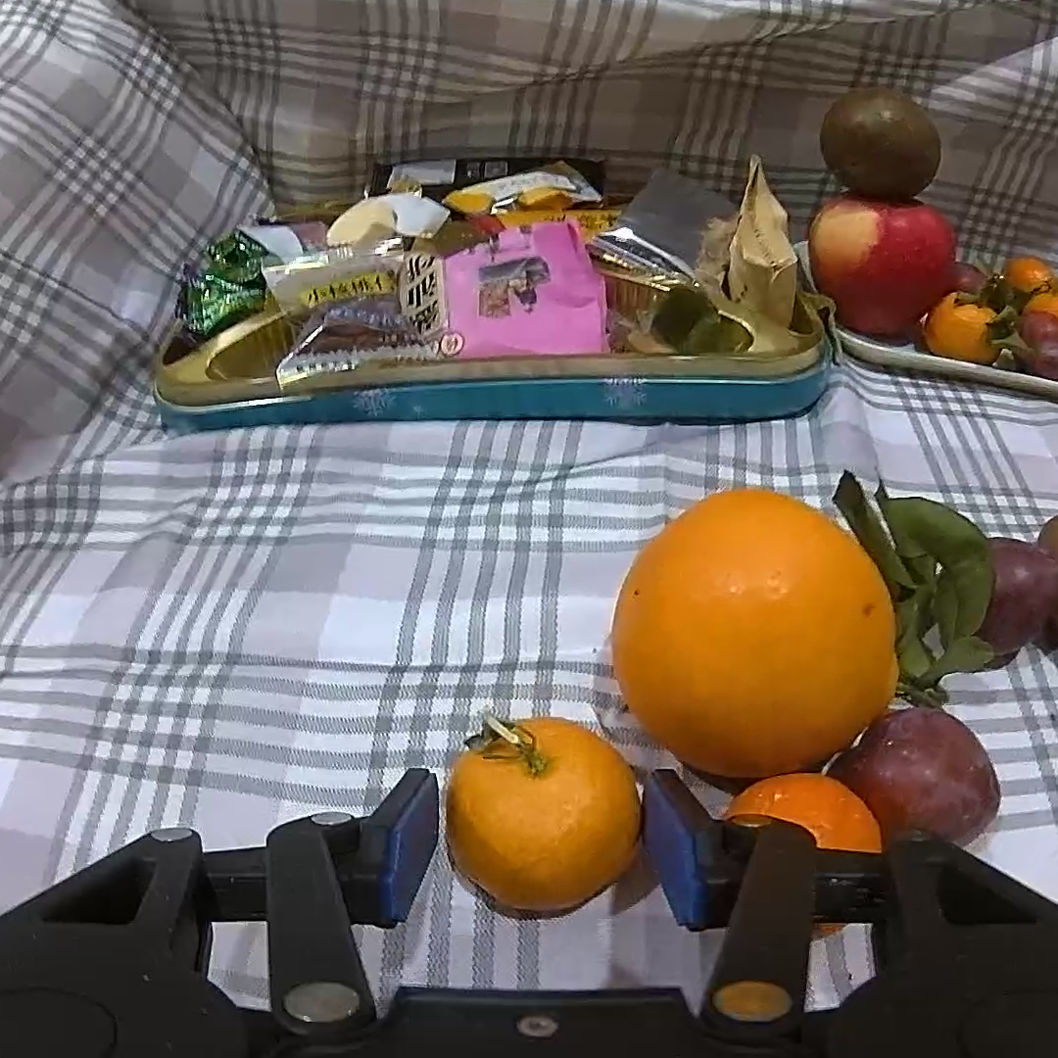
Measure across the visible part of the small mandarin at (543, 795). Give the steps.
Physical size ≈ 4.6 cm
Edges: (543, 717), (543, 916)
Size in pixels = 916 - 717 = 199 px
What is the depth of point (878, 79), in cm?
29.7
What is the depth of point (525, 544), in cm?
24.4
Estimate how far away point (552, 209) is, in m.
0.345
